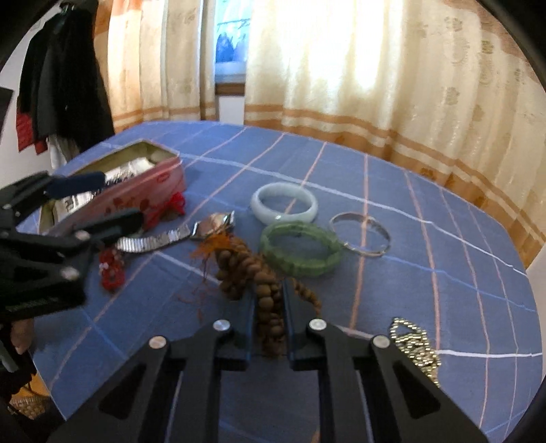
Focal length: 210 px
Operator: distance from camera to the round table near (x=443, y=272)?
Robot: Approximately 6.6 inches.
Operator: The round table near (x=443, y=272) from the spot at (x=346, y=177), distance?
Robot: Approximately 7.9 inches.
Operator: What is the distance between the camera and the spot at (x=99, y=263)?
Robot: Approximately 6.1 inches.
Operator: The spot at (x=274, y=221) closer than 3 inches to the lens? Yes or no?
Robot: No.
